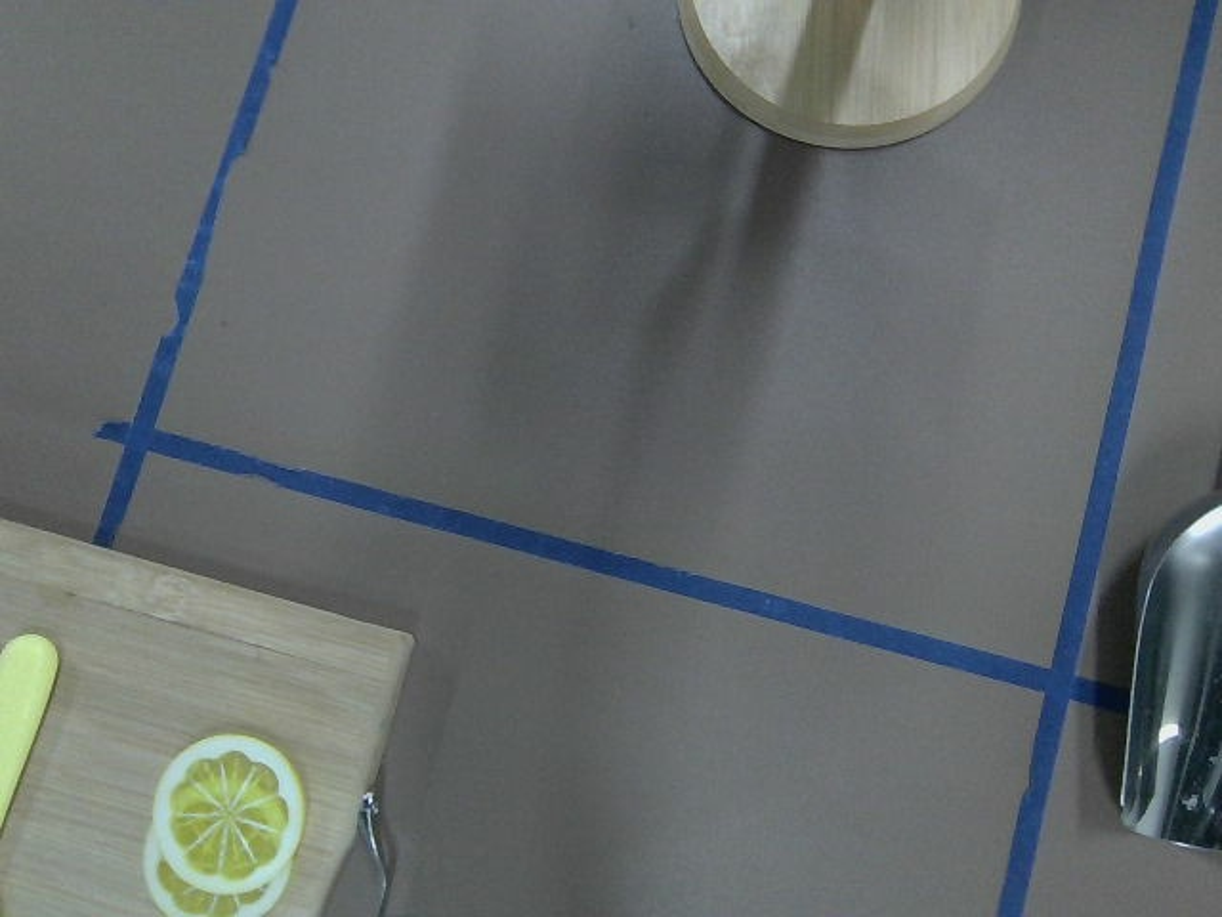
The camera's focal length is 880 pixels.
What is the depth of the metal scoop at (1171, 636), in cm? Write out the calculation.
Real span ≈ 12.6 cm
Edges: (1171, 520), (1171, 841)
Span in the image = 841 - 520 = 321 px
Distance from the camera = focal length × real span / span in the image = 880 × 12.6 / 321 = 34.5 cm
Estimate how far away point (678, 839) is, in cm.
35.7
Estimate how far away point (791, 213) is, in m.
0.384
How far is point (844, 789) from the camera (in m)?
0.358
